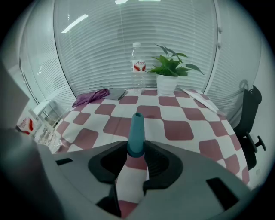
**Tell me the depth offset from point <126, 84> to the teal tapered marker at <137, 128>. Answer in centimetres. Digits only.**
-29.3

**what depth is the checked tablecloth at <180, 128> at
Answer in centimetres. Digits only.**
16.1

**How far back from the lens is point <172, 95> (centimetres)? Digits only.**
29.3

